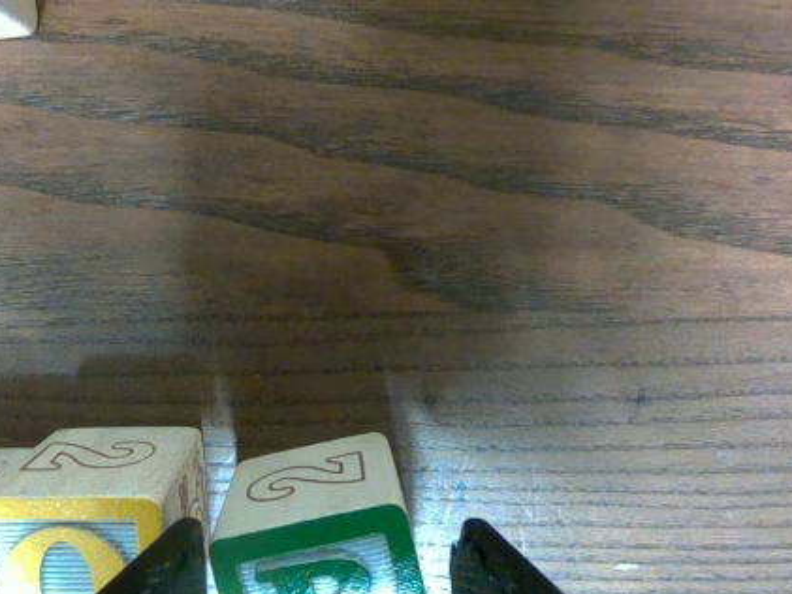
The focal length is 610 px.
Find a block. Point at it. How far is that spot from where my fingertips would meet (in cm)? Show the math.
Where the fingertips would meet: pixel (318, 555), depth ~ 9.5 cm
Block: pixel (313, 547), depth ~ 8.7 cm
Ahead = object depth - fingertip depth = 8.7 - 9.5 = -0.8 cm
Right of the fingertips ~ -0.1 cm
Down from the fingertips ~ -0.4 cm
Straight-line distance = sqrt(ahead**2 + right**2 + down**2) = sqrt((-0.8)**2 + (-0.1)**2 + (-0.4)**2) = 0.9 cm
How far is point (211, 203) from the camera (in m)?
0.109
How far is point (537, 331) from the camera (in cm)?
11.4
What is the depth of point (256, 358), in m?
0.115
